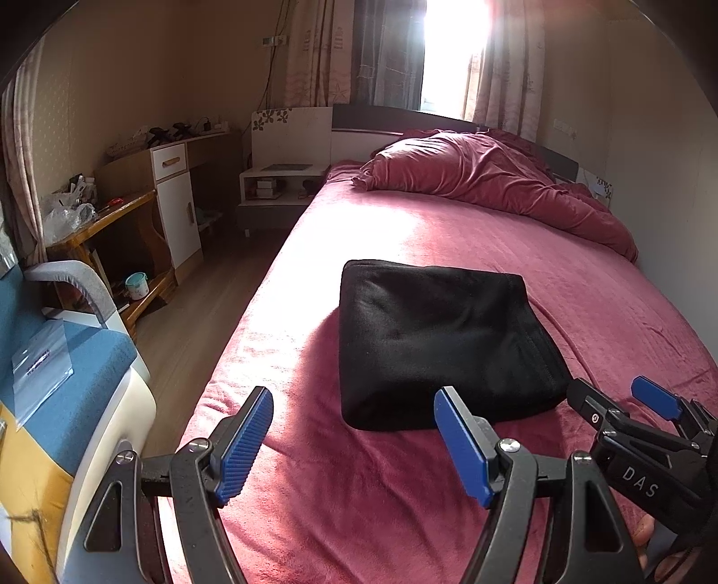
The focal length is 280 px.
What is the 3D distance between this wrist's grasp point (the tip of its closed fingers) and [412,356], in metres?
0.135

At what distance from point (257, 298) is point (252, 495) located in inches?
12.26

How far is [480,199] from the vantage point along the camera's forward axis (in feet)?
3.241

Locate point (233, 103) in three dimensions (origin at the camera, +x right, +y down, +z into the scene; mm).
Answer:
(-855, -1496, 1415)

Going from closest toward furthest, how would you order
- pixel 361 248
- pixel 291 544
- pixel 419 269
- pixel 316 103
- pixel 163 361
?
pixel 291 544
pixel 419 269
pixel 361 248
pixel 163 361
pixel 316 103

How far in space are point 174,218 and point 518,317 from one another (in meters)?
1.444

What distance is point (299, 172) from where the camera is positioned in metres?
1.486

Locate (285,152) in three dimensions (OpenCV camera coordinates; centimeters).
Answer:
(-45.3, -106.4, 157.9)

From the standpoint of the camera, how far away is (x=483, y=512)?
191 millimetres

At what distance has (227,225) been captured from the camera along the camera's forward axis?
172.9 cm

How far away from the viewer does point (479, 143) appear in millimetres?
1044

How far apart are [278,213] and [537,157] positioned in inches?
71.71

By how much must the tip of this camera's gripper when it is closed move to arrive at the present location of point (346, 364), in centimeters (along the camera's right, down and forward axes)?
(-0.7, 1.3, 12.6)

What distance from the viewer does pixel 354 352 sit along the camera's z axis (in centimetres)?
25.8

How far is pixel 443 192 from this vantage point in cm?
100.2

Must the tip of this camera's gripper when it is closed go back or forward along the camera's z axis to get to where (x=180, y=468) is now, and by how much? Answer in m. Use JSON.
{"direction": "back", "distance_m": 0.071}

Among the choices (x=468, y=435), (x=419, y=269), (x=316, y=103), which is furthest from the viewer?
(x=316, y=103)

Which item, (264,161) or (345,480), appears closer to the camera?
(345,480)

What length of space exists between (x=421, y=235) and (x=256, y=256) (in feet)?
3.652

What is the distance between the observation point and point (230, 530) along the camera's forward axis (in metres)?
0.167

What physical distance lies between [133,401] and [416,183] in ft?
3.857

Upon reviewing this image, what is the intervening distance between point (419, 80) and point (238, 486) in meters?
2.044

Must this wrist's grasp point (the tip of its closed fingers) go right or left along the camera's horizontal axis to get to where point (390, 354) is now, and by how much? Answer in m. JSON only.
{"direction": "right", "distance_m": 0.034}

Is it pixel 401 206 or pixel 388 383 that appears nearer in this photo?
pixel 388 383

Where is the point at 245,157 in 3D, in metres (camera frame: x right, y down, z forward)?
(-0.767, -1.110, 1.640)

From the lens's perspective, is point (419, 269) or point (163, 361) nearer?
point (419, 269)

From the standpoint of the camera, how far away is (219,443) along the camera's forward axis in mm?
75
